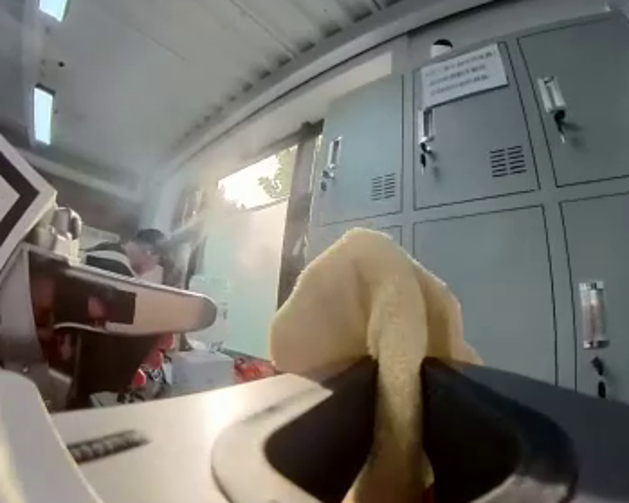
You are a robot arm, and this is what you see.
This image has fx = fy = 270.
[request] What's the distance to the cloth @ (368, 329) from the camera position? Tell me briefly.
[reply] 10.7cm, roughly.
[request] From where this photo was taken, how far away is the spot at pixel (469, 42)? Tell me briefly.
[reply] It's about 97.3cm away.
[request] Which one is less deep in the scene, the spot at pixel (280, 101) or the spot at pixel (397, 182)? Tell me briefly.
[reply] It looks like the spot at pixel (397, 182) is nearer.
[request] Tell me how much more distant the spot at pixel (350, 33) is than the spot at pixel (628, 381). Tell me briefly.
[reply] 120.7cm more distance.
[request] what depth is the spot at pixel (483, 35) at
Tell me briefly.
[reply] Somewhere near 91.9cm.
[request] Estimate the camera's range to the spot at pixel (166, 141). Tell me briefly.
[reply] It's roughly 327.1cm from the lens.
